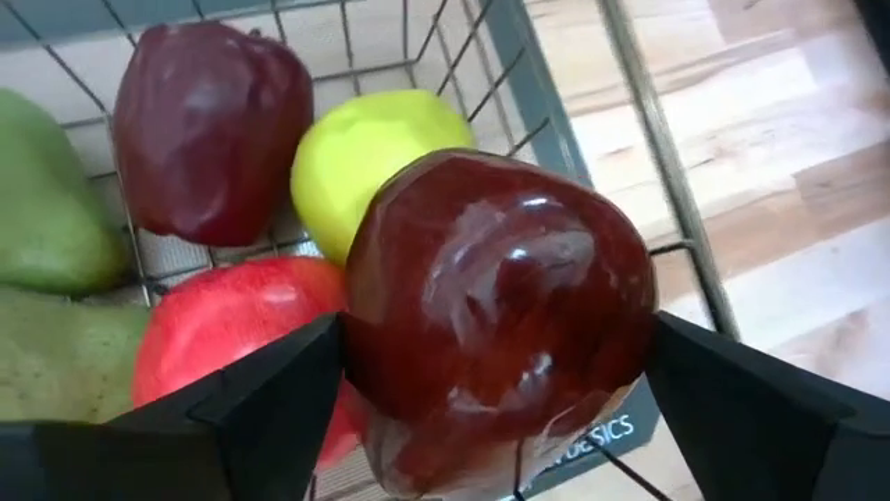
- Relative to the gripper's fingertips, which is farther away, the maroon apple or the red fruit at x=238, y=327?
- the red fruit
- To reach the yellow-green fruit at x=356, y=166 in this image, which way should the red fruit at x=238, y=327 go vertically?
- up
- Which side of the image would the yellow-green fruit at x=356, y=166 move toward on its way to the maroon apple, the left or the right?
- right
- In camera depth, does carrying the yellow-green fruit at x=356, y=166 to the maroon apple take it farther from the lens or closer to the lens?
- closer
